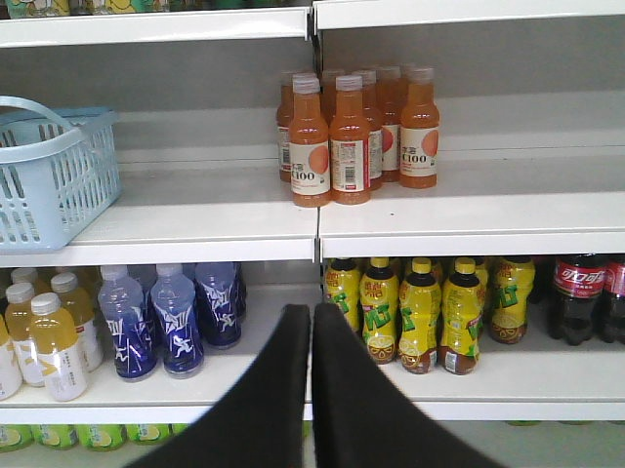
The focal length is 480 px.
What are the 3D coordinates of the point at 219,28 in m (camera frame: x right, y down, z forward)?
(-0.112, -0.230, 0.578)

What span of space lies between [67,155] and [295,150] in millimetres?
322

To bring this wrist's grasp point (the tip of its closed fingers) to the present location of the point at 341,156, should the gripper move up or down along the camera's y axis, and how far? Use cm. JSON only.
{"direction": "up", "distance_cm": 13.4}

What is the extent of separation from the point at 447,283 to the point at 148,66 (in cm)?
68.9

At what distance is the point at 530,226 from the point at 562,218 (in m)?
0.058

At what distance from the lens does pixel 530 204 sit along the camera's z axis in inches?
30.05

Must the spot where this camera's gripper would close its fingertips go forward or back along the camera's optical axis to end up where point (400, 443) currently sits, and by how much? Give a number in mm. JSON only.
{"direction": "back", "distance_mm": 56}

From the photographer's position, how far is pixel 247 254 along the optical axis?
69.1 cm

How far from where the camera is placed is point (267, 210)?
2.593 feet

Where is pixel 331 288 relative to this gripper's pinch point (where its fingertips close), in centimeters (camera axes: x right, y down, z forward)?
(3.1, 8.7, 75.1)

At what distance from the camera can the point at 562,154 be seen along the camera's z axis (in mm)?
972

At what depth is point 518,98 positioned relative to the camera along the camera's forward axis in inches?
37.20

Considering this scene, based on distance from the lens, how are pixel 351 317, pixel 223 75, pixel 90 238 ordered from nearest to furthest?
pixel 90 238 → pixel 351 317 → pixel 223 75

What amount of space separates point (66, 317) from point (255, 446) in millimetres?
841

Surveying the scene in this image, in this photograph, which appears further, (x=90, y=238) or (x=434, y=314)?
(x=434, y=314)

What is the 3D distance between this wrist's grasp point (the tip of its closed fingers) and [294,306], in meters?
0.013

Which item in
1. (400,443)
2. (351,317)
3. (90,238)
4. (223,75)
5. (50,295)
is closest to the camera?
(400,443)

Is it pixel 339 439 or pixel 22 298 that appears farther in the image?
pixel 22 298

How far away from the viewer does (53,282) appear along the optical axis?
82.3cm

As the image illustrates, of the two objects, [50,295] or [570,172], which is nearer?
[50,295]

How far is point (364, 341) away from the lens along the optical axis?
889 millimetres

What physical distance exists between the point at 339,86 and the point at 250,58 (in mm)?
280

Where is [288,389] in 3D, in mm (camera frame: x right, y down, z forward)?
(-4, 27, 80)

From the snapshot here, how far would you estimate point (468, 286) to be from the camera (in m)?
0.791

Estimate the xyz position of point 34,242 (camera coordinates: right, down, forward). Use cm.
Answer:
(-37.5, 2.6, 66.1)

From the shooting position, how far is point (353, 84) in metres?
0.734

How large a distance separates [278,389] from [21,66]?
1.097 meters
